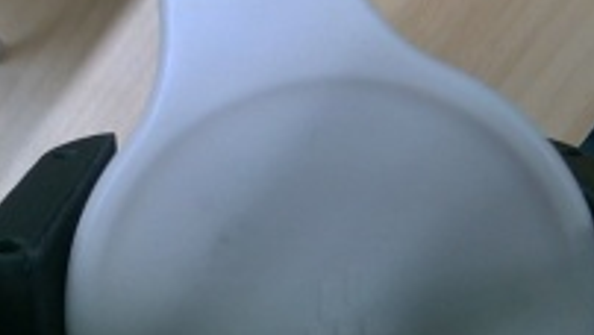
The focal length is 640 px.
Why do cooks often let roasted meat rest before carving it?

So it keeps more juice

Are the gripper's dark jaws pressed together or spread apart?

Spread apart

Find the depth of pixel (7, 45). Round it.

33 cm

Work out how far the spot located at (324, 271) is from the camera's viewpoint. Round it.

8 cm

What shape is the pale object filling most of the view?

It has a wide rounded part that narrows into a neck or handle toward the top of the photo.

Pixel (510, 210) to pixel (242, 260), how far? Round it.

3 cm

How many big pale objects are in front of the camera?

There is one big pale object in front of the camera.

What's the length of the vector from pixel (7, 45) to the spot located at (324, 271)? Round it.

31 cm

